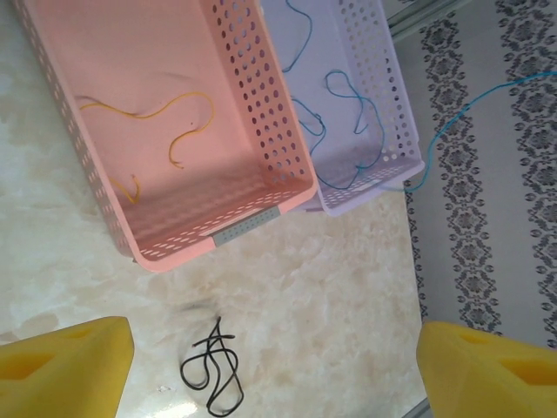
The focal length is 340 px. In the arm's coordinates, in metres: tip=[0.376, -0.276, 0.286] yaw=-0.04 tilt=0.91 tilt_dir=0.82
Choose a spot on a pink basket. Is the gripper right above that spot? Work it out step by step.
Pink basket: at (128, 56)
Where the gripper would land: (74, 292)
Error right in the picture ≈ 0.022 m
Error up in the picture ≈ 0.234 m
Picture right, in the arm's axes = (cos(yaw), sin(yaw)) = (cos(-0.04), sin(-0.04)) = (0.999, -0.040)
Picture up, in the arm's axes = (-sin(yaw), cos(yaw)) = (0.040, 0.999)
Move = error right × picture right + error up × picture up = 0.022 × (0.999, -0.040) + 0.234 × (0.040, 0.999) = (0.031, 0.233) m
New position = tip + move = (0.376, -0.276) + (0.031, 0.233) = (0.407, -0.043) m
Distance to move = √(0.031² + 0.233²) = 0.235 m
Lined up (within 0.02 m)? 0.235 ≥ 0.02, so no
